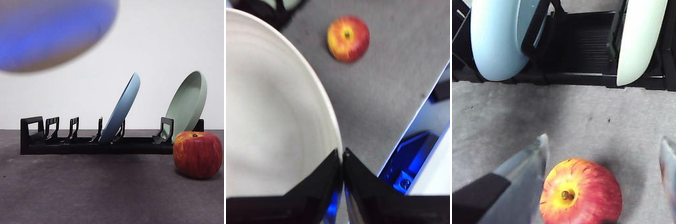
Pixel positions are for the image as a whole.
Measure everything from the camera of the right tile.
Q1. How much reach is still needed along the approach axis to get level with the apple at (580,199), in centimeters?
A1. Approx. 8.3 centimeters.

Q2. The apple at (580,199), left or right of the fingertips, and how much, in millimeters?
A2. Something like 19 millimeters left.

